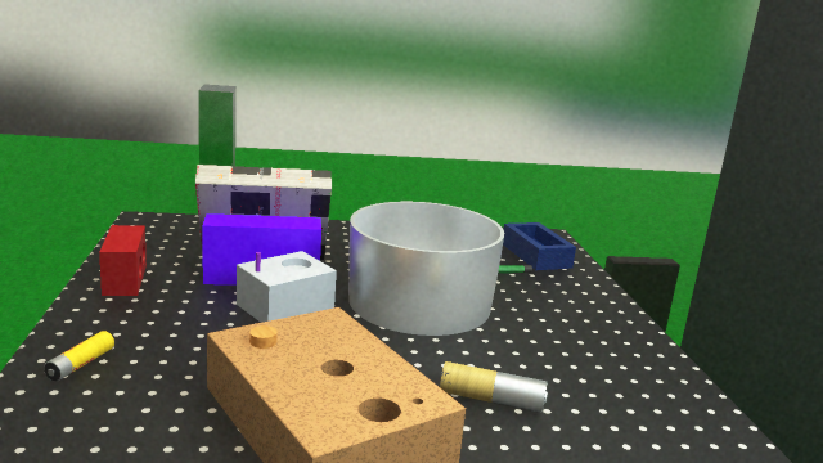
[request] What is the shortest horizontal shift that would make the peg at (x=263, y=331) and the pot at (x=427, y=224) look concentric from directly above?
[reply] 19.9 cm
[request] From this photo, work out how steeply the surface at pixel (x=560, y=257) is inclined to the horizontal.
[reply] 90°
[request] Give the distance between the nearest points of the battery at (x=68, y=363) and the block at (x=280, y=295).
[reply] 11.0 cm
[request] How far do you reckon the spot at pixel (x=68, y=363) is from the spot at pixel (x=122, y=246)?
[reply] 14.6 cm
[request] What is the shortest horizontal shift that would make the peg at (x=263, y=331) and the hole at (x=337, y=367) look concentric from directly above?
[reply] 5.6 cm
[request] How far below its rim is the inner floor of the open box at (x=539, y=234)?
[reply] 1.6 cm
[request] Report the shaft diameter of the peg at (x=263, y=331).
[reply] 1.7 cm
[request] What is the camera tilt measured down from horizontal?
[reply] 19°
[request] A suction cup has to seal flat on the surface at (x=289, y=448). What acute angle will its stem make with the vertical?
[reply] 90°
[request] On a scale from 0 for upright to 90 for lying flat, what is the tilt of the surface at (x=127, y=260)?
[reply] 0°
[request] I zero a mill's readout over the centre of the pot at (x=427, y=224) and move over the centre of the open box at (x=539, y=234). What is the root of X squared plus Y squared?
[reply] 19.1 cm
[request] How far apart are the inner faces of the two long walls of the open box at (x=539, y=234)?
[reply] 2.8 cm
